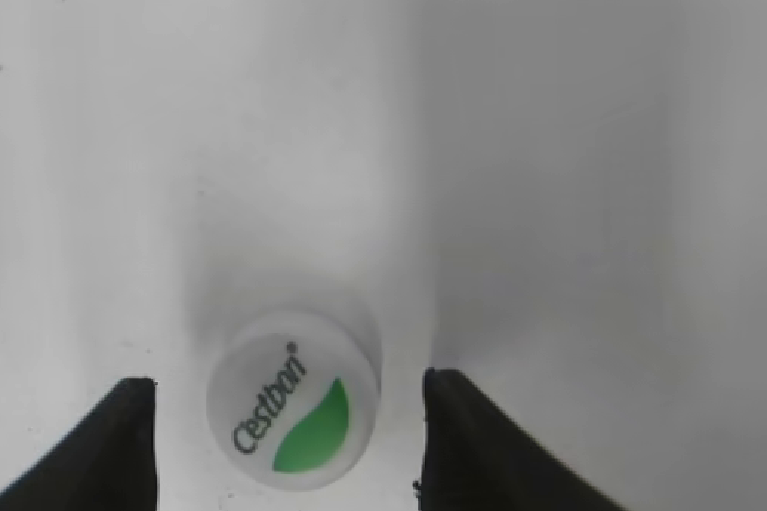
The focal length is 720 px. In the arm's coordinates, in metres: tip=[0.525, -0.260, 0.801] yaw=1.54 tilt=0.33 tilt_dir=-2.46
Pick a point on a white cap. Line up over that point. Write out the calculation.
White cap: at (293, 405)
Going straight down, the gripper lands at: (298, 416)
Gap right in the picture ~ -0.001 m
Gap up in the picture ~ 0.002 m
Picture right, in the arm's axes = (cos(yaw), sin(yaw)) = (cos(1.54), sin(1.54)) = (0.031, 1.000)
Picture up, in the arm's axes = (-sin(yaw), cos(yaw)) = (-1.000, 0.031)
Move = gap right * picture right + gap up * picture up = -0.001 * (0.031, 1.000) + 0.002 * (-1.000, 0.031) = (-0.002, -0.001) m
Target = tip + move = (0.525, -0.260) + (-0.002, -0.001) = (0.523, -0.261) m
Length of the move = sqrt((-0.002)**2 + (-0.001)**2) = 0.002 m
Lined up to begin with (within 0.02 m)? 0.002 < 0.02, so yes
